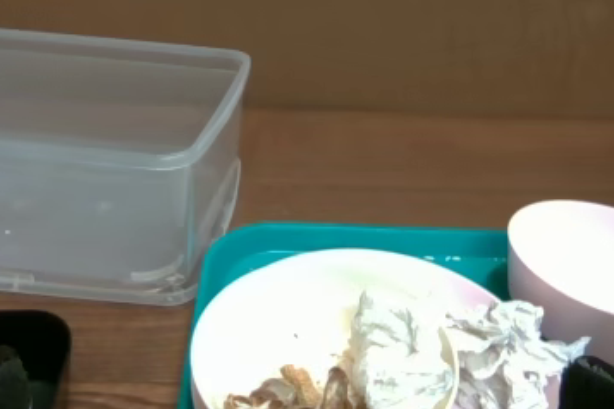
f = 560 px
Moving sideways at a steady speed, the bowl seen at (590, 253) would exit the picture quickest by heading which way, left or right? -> right
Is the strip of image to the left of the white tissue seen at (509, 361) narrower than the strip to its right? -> no
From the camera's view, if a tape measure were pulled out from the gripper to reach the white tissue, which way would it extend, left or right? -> right
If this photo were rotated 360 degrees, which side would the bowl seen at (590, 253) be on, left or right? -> right
